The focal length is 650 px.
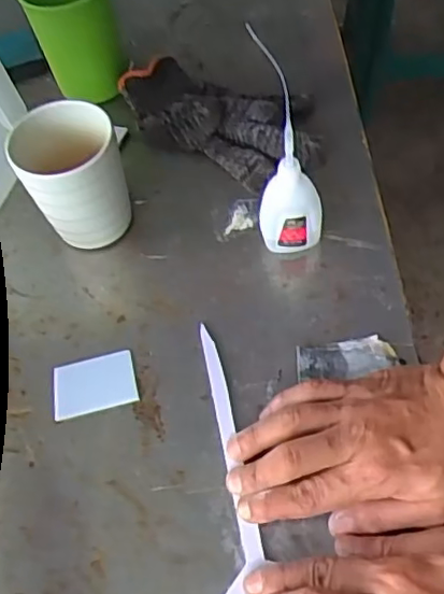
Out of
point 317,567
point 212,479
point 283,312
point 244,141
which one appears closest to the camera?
point 317,567

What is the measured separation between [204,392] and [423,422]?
0.145 meters

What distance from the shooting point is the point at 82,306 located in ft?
1.611

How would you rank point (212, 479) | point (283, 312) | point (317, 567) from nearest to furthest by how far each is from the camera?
point (317, 567)
point (212, 479)
point (283, 312)

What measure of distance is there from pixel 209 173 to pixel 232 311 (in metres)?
0.139

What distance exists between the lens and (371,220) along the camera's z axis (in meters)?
0.508

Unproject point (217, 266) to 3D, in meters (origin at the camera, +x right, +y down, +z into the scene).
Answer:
(-0.003, -0.023, 0.496)

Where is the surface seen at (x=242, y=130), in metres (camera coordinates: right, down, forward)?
(0.017, -0.137, 0.540)

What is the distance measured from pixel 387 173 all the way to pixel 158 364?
3.915 feet

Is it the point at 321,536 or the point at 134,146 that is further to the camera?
the point at 134,146

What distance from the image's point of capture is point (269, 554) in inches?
14.95

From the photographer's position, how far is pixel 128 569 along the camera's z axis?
38.4 cm

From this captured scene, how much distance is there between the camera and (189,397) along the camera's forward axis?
1.438 ft

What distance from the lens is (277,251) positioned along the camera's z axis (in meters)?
0.493

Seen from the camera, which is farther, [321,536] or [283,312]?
[283,312]

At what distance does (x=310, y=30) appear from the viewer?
0.636 m

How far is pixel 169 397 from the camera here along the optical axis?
44.0 centimetres

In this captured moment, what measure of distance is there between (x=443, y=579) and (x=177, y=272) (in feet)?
0.913

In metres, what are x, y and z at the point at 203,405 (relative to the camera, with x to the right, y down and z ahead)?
(-0.012, 0.072, 0.434)

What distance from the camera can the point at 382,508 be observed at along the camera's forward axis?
364mm

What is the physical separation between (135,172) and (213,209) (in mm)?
81

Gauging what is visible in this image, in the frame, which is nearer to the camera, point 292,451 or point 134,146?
point 292,451

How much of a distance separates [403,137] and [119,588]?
1409 millimetres
